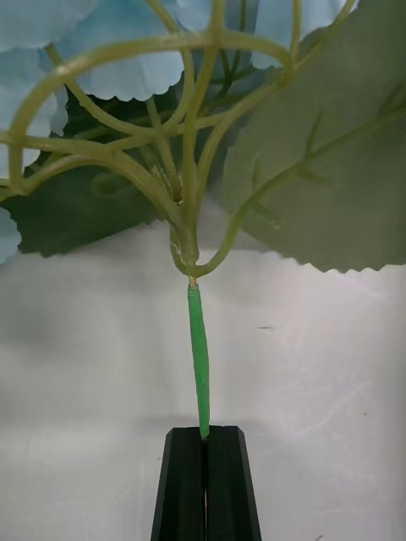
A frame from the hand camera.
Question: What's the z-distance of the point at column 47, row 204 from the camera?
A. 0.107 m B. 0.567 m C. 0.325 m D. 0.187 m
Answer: A

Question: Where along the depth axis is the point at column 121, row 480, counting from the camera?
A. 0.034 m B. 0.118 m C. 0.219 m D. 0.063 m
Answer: B

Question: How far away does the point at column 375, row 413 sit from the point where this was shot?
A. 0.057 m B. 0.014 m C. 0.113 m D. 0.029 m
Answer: C

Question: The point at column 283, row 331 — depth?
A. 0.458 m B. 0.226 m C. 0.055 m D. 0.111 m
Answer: D

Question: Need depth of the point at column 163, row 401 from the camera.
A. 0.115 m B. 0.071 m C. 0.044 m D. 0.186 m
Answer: A

